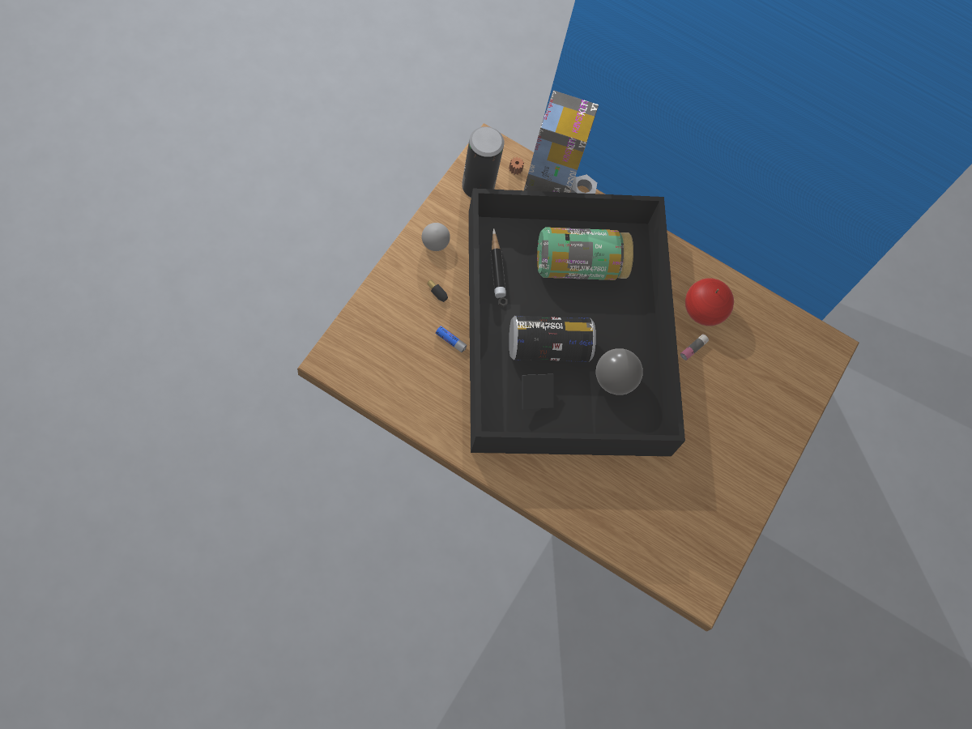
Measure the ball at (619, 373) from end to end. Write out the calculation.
Real span ≈ 6.8 cm
Edges: (619, 348), (619, 394)
Span in the image = 394 − 348 = 46 px
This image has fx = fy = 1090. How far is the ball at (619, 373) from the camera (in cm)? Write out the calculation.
Distance = focal length × real span ÷ span in the image = 1090 × 6.8 ÷ 46 = 161.1 cm
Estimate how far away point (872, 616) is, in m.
2.233
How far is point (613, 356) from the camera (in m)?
1.598
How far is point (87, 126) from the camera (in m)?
2.462
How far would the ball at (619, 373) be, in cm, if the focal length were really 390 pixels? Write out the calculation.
Distance = focal length × real span ÷ span in the image = 390 × 6.8 ÷ 46 = 57.7 cm
